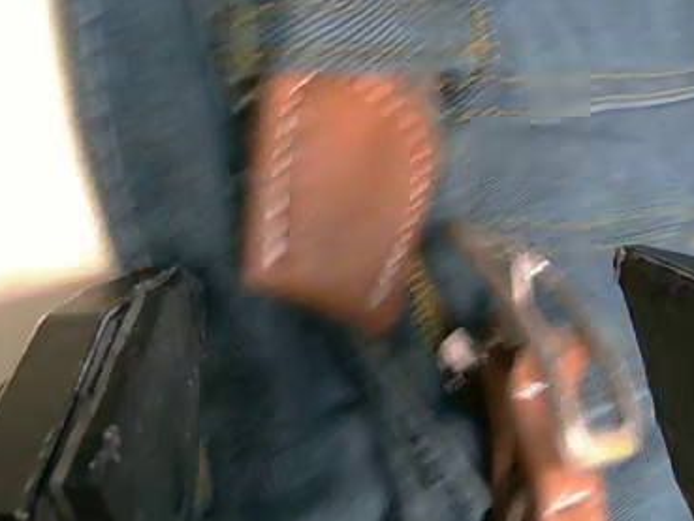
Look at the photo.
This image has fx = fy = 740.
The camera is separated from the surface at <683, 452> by 88 mm.
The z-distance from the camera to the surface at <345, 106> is 109 mm.
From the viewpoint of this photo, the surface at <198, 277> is 103 mm away.
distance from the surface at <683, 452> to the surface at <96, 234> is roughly 80 mm
